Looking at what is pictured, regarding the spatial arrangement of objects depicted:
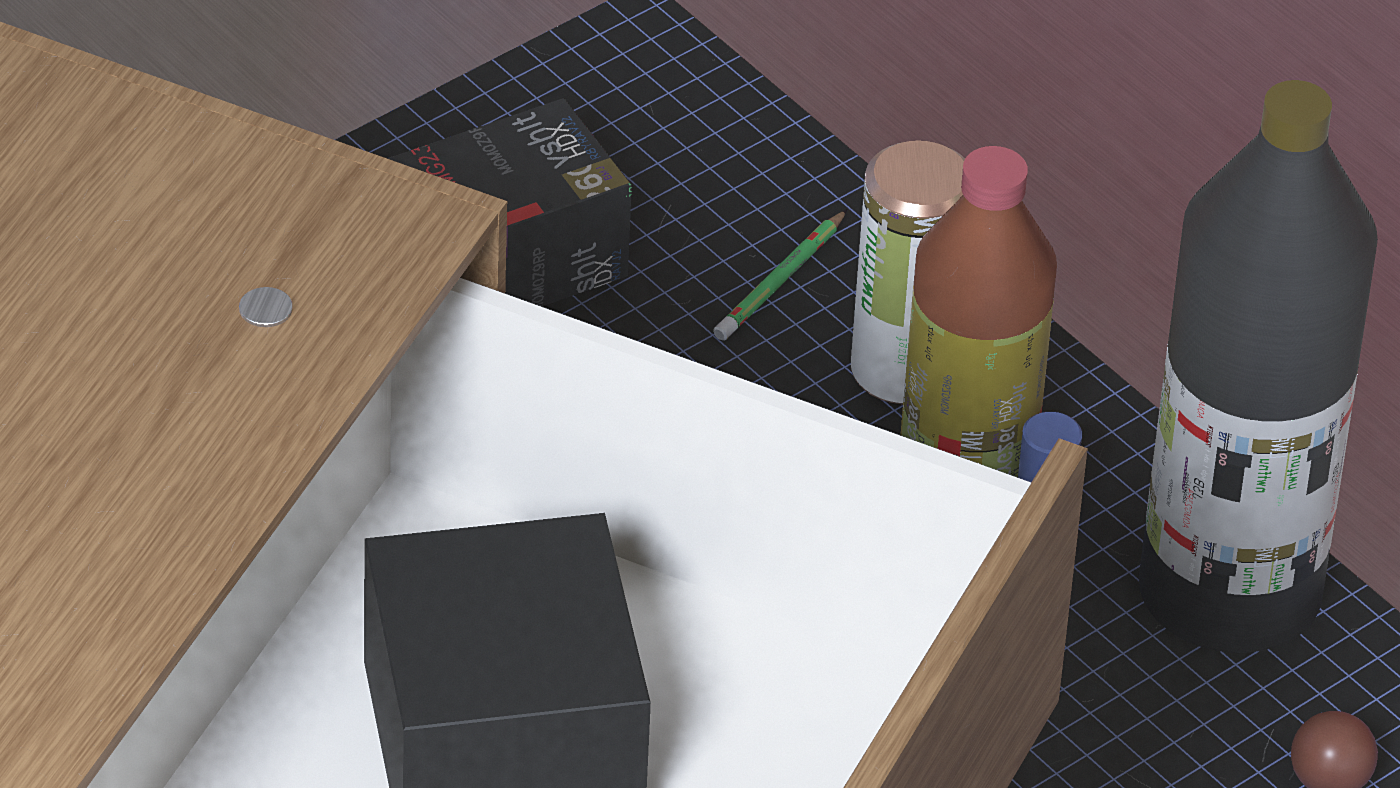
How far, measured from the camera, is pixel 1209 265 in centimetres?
288.3

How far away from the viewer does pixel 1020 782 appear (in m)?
2.974

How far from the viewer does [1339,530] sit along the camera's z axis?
431.1 centimetres

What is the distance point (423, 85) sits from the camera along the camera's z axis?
15.055 feet

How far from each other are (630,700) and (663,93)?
880 millimetres

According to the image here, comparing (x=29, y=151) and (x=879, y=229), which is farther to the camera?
(x=879, y=229)

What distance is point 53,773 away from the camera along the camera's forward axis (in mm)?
2319

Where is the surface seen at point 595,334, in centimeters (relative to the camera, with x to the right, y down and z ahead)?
(-4.1, -2.3, 254.2)

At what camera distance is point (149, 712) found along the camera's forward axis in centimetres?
247.7

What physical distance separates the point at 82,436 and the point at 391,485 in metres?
0.229

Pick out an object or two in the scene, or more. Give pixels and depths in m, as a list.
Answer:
- bottle [1258,386]: 2.913 m
- coin [265,307]: 2.490 m

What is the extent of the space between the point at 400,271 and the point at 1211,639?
0.654 m

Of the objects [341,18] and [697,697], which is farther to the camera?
[341,18]

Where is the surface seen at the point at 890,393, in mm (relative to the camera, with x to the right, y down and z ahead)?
(93, 0, 3136)

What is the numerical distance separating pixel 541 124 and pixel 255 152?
0.638m

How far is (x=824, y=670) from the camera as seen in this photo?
2577mm

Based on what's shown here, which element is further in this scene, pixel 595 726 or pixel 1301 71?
pixel 1301 71

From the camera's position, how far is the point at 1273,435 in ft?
9.626
